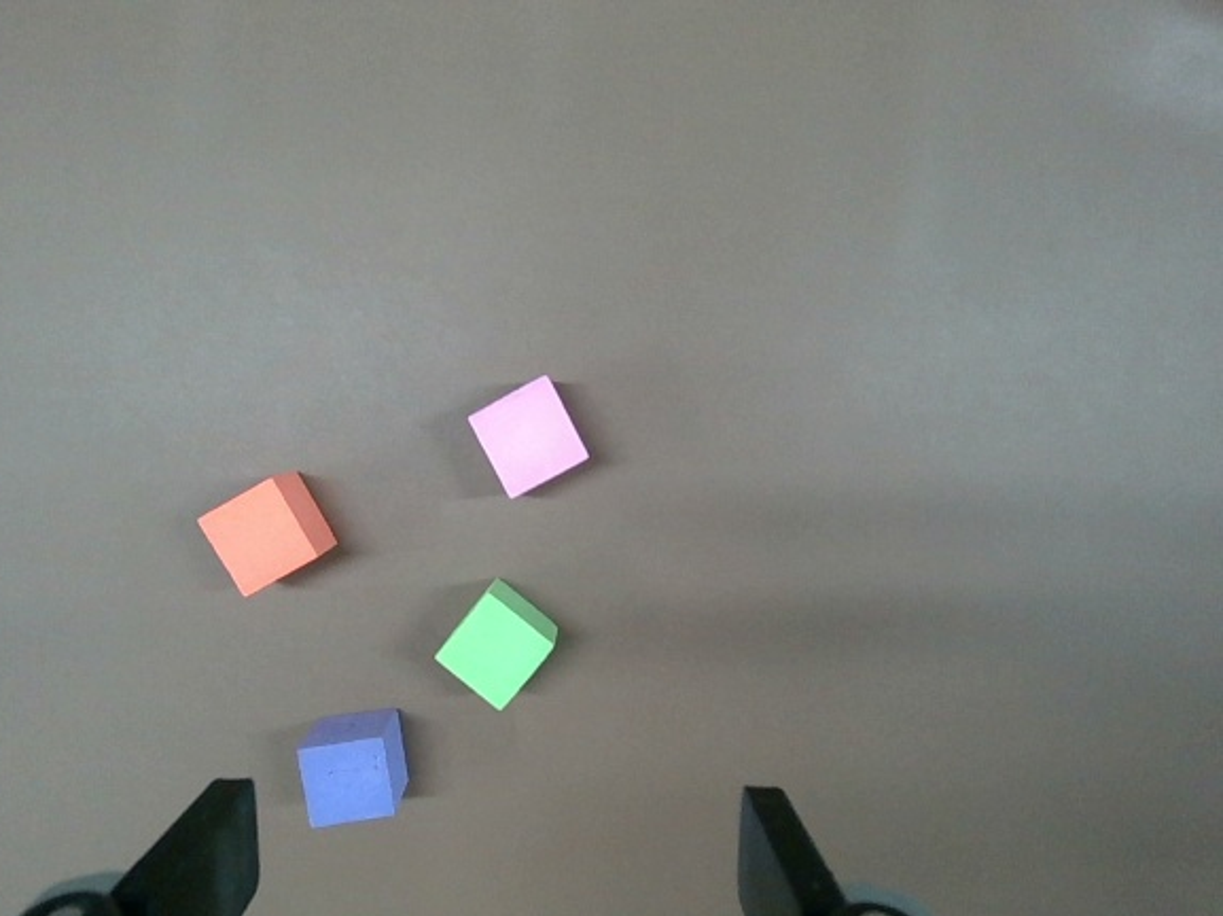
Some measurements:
Query: gripper aperture needed for the orange block seen at (x=270, y=531)? A rough figure will do.
Result: around 7 cm
Query: the pink block seen at (x=528, y=435), width
A rough figure will do.
Result: around 6 cm
Query: How far off is the green block seen at (x=505, y=637) from whoever took this picture? A rough figure will do.
Result: around 57 cm
Query: Work out how far the green block seen at (x=505, y=637) is from the purple block seen at (x=355, y=768). A rough figure will do.
Result: around 14 cm
